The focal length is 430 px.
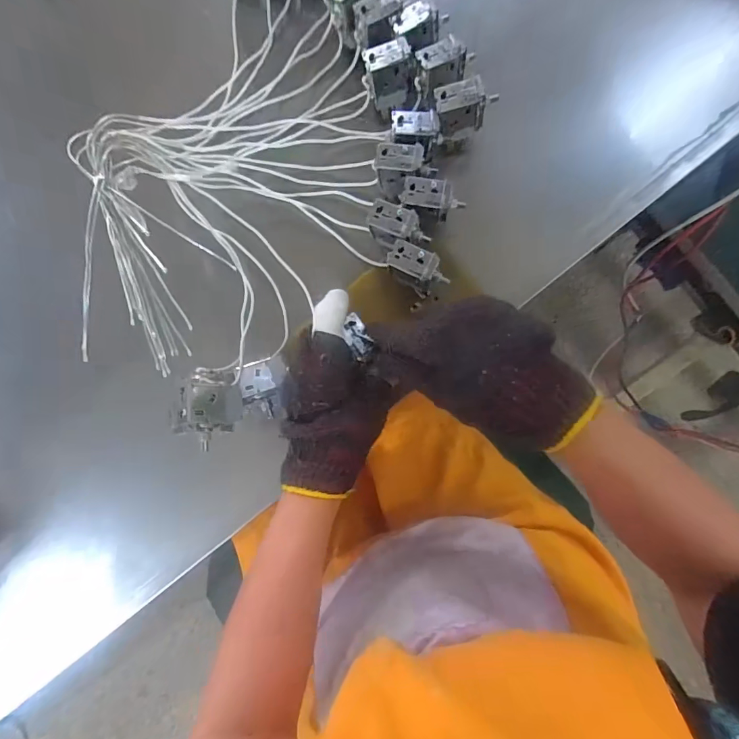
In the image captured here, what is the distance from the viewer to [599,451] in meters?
0.29

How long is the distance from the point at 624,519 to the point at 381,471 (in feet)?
0.93

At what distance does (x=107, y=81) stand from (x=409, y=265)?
59.4 centimetres

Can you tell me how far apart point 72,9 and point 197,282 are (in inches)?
18.38

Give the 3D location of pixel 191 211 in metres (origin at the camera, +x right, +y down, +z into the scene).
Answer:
(-0.167, -0.149, 0.402)

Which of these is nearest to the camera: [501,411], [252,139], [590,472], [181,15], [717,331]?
[501,411]

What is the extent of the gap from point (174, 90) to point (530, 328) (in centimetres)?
70.9

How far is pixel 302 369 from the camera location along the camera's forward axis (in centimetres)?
31.0

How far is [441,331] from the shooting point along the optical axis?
26.1cm

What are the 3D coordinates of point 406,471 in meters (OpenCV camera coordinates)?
(0.044, 0.119, 0.500)

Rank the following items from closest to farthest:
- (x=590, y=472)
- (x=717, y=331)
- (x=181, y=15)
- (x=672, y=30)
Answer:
(x=590, y=472)
(x=672, y=30)
(x=717, y=331)
(x=181, y=15)

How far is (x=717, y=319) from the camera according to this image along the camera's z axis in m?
0.57

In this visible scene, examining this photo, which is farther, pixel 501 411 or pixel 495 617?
pixel 495 617

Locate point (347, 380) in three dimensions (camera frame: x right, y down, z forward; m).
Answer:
(-0.016, 0.008, 0.316)

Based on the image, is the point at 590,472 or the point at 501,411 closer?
the point at 501,411

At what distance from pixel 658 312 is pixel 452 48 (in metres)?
1.13

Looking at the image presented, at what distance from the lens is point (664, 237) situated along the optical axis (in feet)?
1.47

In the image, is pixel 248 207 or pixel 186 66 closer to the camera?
pixel 248 207

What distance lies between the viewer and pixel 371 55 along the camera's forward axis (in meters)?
0.37

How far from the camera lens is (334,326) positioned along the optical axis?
0.32 meters

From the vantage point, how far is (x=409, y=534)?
17.07 inches

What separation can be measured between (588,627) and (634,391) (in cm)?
103.3

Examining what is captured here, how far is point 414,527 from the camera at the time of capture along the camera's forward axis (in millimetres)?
442
